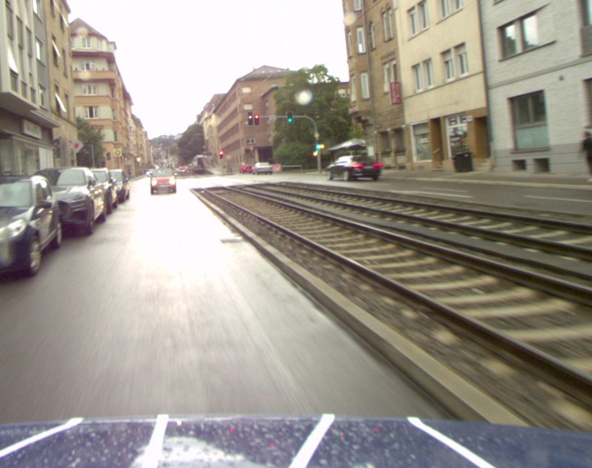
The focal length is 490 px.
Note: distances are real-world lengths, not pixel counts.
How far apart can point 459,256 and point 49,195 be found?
7.27 metres

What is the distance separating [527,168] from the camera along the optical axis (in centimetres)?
2590

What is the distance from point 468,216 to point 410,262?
475 cm

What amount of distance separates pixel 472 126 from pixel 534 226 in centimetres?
1893

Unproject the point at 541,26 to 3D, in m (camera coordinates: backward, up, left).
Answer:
(-22.99, 8.77, -9.77)

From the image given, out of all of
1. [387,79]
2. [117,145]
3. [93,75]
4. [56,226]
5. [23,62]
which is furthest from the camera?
[117,145]

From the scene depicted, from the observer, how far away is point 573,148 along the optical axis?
22.5 m

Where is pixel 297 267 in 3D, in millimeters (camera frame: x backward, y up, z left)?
(-8219, -507, 79)

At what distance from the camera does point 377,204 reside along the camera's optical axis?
56.8ft

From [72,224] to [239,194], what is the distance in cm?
1595

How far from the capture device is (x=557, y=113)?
23.0 meters

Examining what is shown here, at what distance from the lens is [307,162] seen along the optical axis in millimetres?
70861

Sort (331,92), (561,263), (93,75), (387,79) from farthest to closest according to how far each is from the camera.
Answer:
(331,92), (93,75), (387,79), (561,263)

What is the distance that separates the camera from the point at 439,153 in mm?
32242

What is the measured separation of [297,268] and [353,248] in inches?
87.7

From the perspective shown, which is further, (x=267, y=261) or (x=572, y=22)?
(x=572, y=22)

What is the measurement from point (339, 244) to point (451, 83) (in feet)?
72.8

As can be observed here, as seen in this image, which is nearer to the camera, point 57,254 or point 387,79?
point 57,254

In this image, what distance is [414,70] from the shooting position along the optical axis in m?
33.0

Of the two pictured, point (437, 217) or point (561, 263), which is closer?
point (561, 263)

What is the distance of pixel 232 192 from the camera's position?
2752 centimetres

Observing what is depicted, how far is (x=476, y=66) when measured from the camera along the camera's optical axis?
27343 mm

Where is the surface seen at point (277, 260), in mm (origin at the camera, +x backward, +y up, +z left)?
(-8134, -408, 395)
